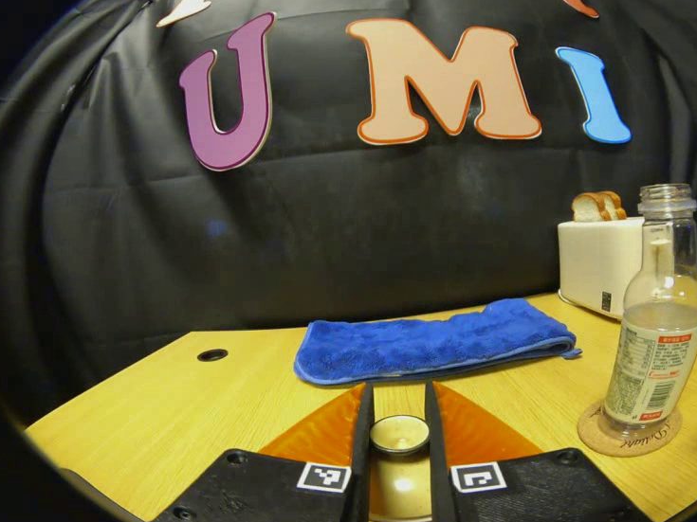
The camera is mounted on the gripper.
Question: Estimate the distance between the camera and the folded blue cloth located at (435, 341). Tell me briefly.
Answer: Looks like 31.9 cm.

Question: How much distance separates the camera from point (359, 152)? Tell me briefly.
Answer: Somewhere near 45.9 cm.

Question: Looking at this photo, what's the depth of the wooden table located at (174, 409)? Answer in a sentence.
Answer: It's roughly 26.3 cm from the lens.

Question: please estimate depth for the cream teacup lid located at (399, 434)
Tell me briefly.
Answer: Close to 10.4 cm.

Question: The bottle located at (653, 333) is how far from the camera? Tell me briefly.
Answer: Roughly 9.7 cm.

